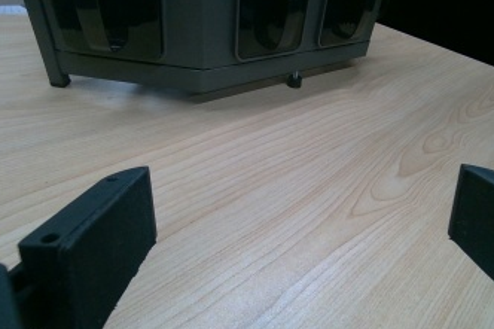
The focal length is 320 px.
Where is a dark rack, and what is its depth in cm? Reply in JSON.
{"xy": [198, 48], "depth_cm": 26.3}
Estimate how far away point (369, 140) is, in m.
0.307
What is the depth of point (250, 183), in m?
0.235
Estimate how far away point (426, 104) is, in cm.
39.0
